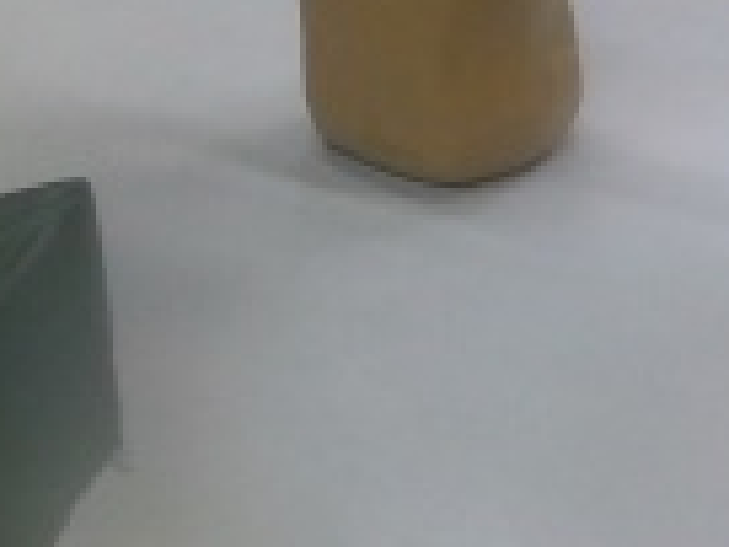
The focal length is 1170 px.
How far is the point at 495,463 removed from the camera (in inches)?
9.37

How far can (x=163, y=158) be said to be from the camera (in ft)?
1.197

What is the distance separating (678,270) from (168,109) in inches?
7.26

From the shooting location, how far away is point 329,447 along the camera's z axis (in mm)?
248

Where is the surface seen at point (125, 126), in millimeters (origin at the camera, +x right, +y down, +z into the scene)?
(-74, -48, 386)

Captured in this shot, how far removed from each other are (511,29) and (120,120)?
141mm

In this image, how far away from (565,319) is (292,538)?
0.086m

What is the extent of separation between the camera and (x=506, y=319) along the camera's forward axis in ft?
0.917

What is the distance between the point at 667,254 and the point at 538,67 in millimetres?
67

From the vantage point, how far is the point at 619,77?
393 millimetres

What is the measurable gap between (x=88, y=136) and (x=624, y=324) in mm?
191

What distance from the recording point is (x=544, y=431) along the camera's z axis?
24.4 centimetres

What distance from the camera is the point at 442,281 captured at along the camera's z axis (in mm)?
295

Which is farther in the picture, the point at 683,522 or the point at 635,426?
the point at 635,426

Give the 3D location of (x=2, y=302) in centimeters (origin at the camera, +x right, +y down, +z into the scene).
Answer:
(-2.2, 0.2, 7.9)

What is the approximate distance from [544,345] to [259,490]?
7.1 centimetres

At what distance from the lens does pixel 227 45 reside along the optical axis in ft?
1.445

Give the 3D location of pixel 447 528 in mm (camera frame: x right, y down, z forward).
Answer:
(17, 47, 226)

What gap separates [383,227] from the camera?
320mm
